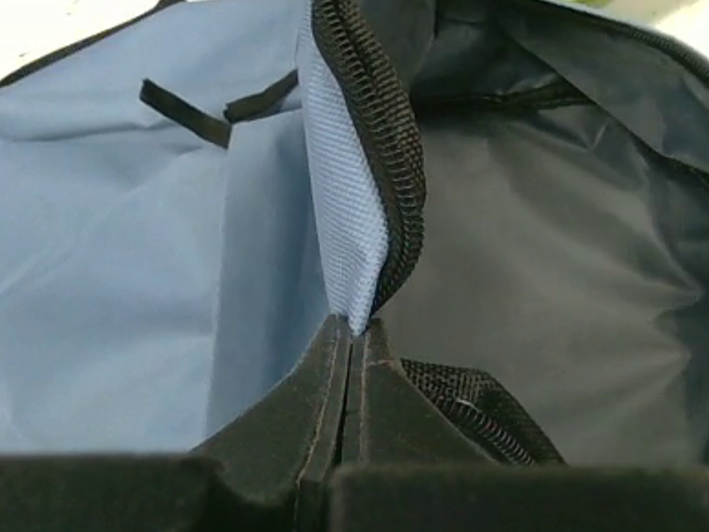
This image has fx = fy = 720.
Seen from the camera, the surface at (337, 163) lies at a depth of 0.141 m.
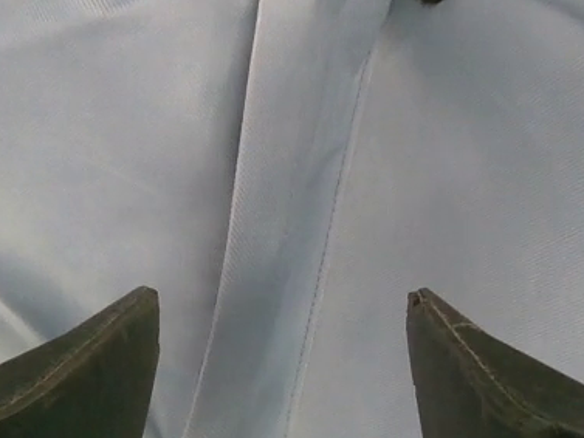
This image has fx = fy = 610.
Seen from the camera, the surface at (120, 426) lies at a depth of 0.118 m.
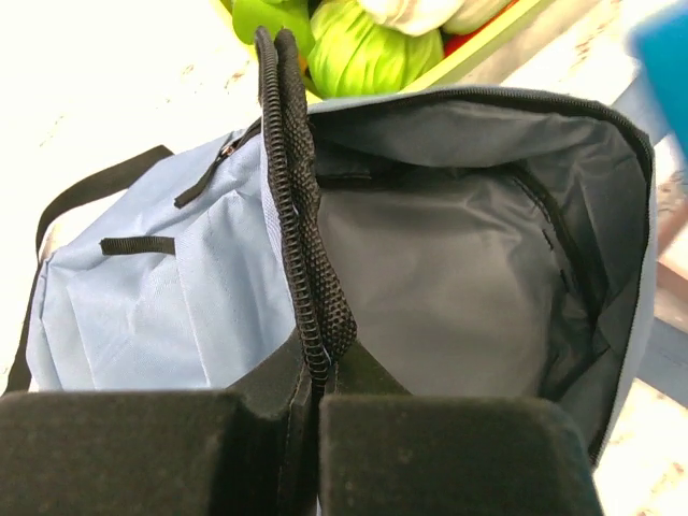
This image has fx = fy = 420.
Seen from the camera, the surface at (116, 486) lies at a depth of 0.030 m.
